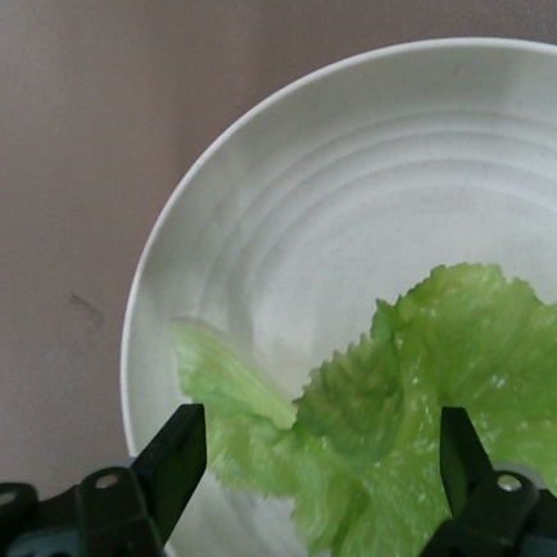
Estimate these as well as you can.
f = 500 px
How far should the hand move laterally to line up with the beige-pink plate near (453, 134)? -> 4.2 centimetres right, approximately.
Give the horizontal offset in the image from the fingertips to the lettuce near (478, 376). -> Probably 4.9 centimetres right.
